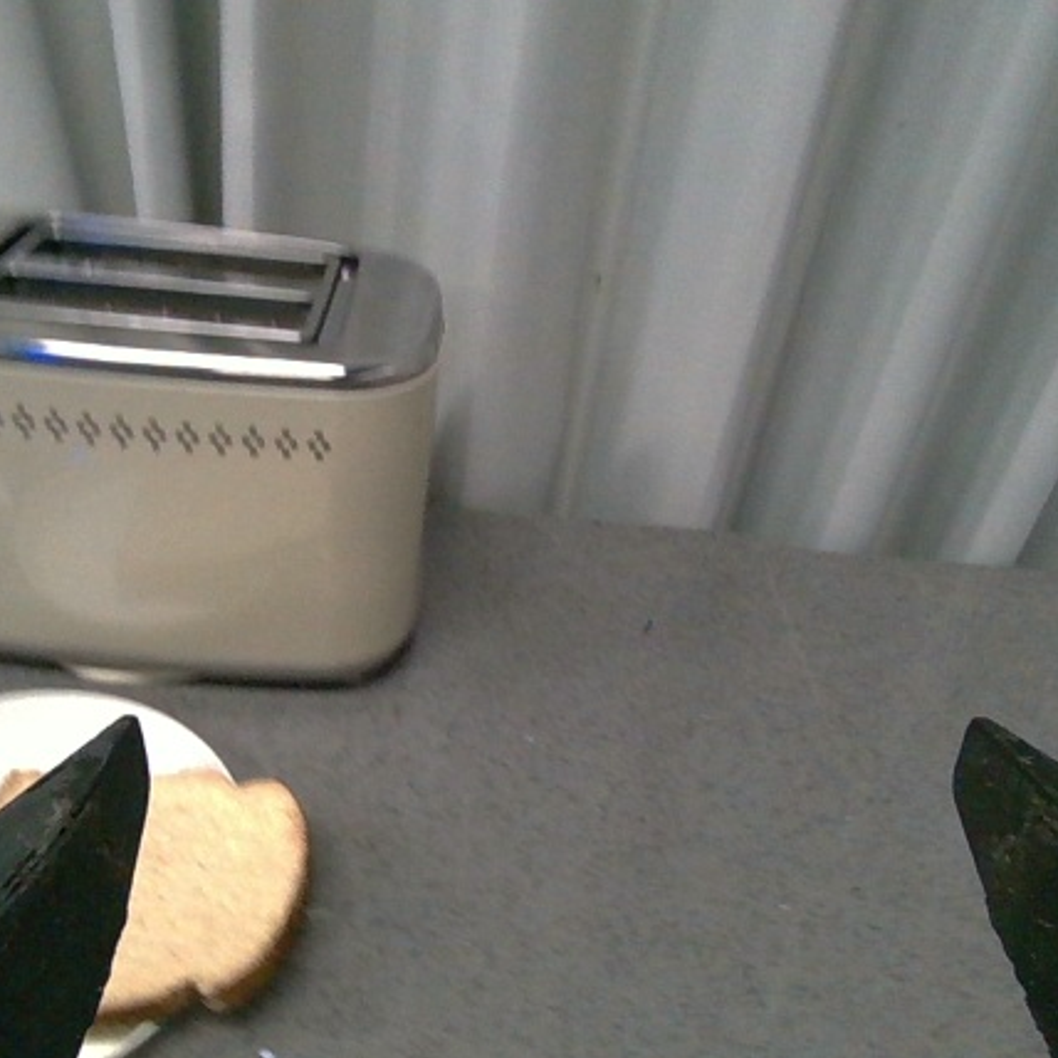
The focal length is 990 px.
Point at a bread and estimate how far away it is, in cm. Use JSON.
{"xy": [221, 859], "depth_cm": 37.3}
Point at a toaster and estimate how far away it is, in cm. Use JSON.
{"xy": [156, 431], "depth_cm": 40.3}
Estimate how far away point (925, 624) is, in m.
0.601
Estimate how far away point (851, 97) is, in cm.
54.1
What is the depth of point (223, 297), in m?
0.442
